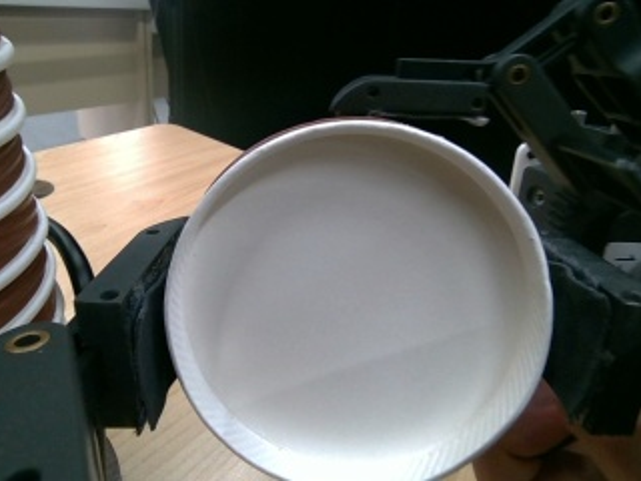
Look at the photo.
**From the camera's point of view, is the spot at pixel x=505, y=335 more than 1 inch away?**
Yes.

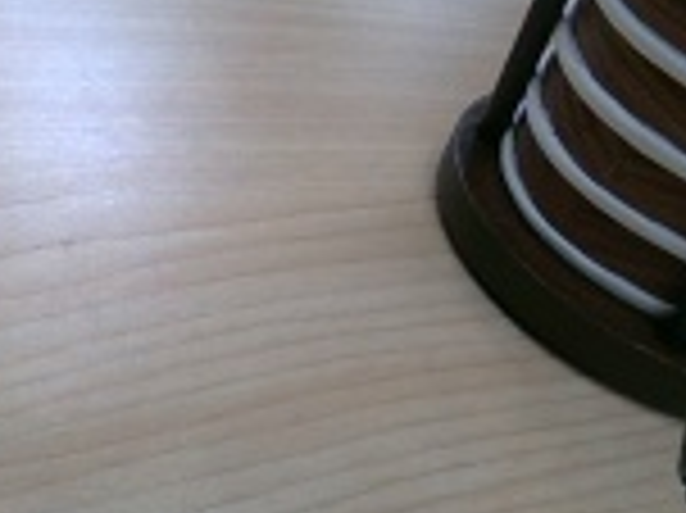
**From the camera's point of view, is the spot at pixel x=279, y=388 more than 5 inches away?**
Yes.

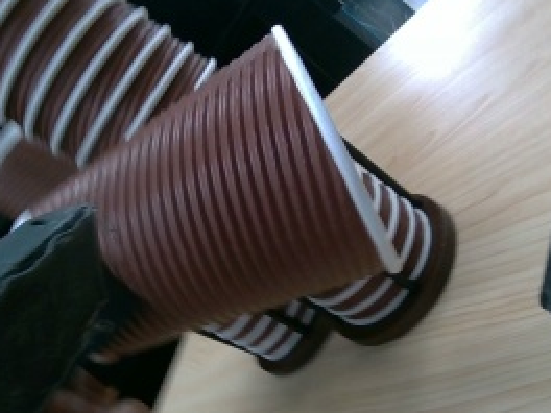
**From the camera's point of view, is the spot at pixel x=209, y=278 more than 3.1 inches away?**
Yes.

